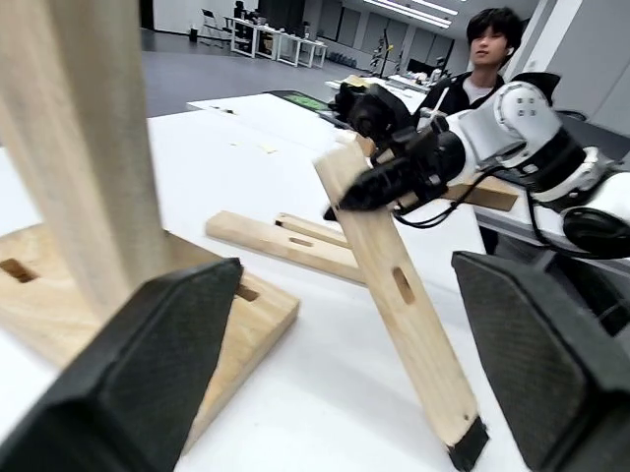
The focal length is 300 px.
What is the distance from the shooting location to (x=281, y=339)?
0.901 feet

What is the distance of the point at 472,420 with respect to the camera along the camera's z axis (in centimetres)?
22.9

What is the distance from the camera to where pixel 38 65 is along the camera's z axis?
0.071m

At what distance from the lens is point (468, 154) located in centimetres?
27.6

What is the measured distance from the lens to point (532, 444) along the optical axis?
62 mm

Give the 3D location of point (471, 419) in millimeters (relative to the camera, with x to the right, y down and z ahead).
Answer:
(107, 129, 230)

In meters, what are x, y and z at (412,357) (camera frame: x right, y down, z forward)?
(0.062, 0.081, 0.227)

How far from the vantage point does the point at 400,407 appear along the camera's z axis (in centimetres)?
25.4

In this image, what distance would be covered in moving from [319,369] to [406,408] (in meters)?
0.080

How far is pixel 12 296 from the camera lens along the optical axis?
0.203 metres

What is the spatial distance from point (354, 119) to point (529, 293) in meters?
0.234

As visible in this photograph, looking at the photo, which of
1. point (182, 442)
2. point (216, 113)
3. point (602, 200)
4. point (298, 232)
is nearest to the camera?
point (182, 442)

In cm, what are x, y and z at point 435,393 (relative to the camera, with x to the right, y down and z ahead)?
(7.9, 10.8, 22.7)

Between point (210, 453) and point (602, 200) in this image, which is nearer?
point (210, 453)

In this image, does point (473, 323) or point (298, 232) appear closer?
point (473, 323)

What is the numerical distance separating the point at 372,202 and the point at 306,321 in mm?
144

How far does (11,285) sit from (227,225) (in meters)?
0.187

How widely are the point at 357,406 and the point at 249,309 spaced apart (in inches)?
4.70

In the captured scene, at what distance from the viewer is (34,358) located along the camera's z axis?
0.214 m

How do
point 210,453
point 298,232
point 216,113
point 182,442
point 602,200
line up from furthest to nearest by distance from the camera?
point 216,113, point 298,232, point 602,200, point 210,453, point 182,442

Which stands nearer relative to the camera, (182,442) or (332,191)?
(182,442)

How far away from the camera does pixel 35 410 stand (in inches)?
1.60

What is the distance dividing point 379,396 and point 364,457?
0.050 metres
